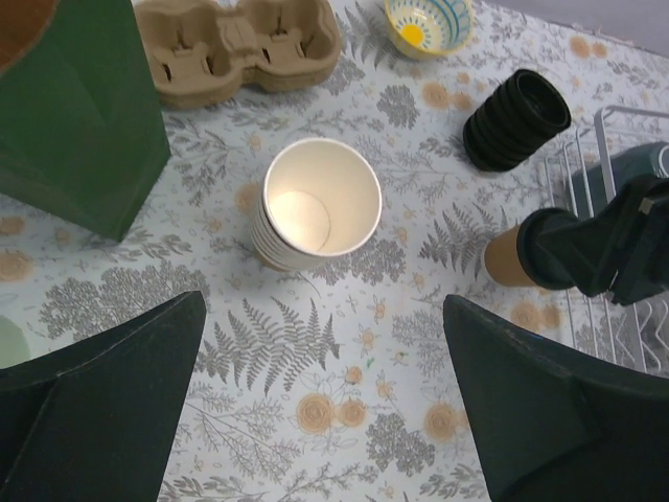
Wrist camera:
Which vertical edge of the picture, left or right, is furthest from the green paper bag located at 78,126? right
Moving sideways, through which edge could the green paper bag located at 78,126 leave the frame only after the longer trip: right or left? right
